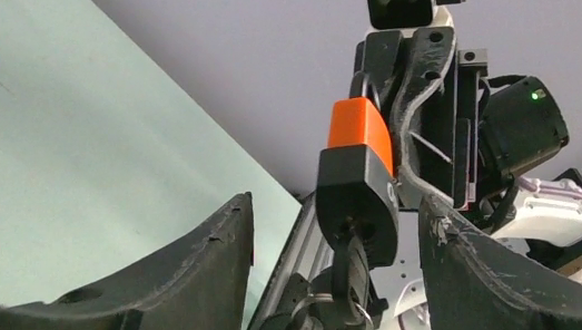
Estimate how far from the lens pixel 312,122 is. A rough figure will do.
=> 82 cm
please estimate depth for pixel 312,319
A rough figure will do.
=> 57 cm
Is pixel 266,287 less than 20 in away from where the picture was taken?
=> no
